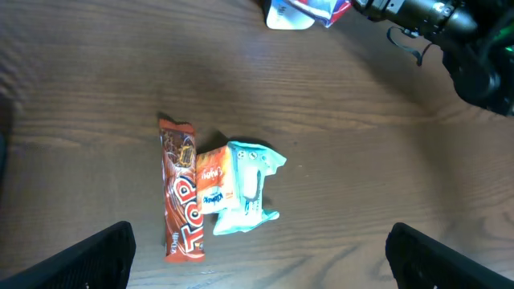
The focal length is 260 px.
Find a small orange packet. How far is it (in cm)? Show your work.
Position in the image: (217, 197)
Endpoints: (211, 151), (218, 211)
Size in pixels = √((218 - 211)² + (211 - 151)²) = 60 px
Physical size ≈ 7.4 cm
Distance = focal length × physical size / size in pixels = 260 × 7.4 / 60 = 32.1 cm
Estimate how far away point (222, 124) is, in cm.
38.0
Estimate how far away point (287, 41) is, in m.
0.449
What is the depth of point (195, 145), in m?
0.362
